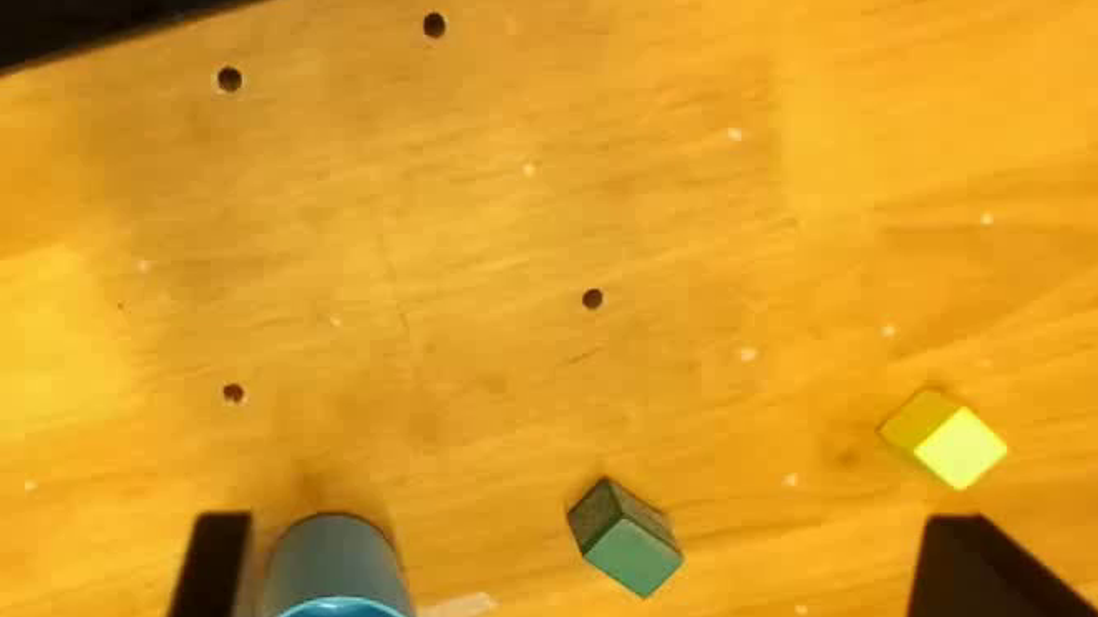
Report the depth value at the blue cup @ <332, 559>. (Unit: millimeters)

approximately 532 millimeters

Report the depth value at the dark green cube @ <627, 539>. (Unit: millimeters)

approximately 538 millimeters

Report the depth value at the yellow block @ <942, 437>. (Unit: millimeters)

approximately 536 millimeters

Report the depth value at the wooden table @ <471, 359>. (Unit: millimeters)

approximately 535 millimeters

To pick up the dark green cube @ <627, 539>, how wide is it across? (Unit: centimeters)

approximately 3.9 centimeters

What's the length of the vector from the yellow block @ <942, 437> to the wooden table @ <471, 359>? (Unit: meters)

approximately 0.210 meters

